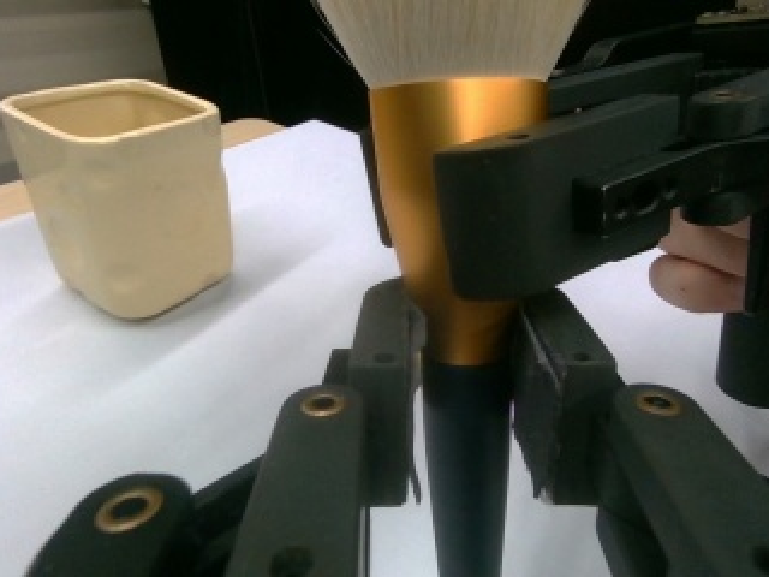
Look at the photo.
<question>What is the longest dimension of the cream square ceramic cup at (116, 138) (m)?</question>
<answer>About 0.135 meters.</answer>
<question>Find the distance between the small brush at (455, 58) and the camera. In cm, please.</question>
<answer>About 7.2 centimeters.</answer>
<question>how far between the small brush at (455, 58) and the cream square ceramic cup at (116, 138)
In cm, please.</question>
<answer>About 21.7 centimeters.</answer>
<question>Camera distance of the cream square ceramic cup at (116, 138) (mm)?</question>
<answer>About 234 millimeters.</answer>
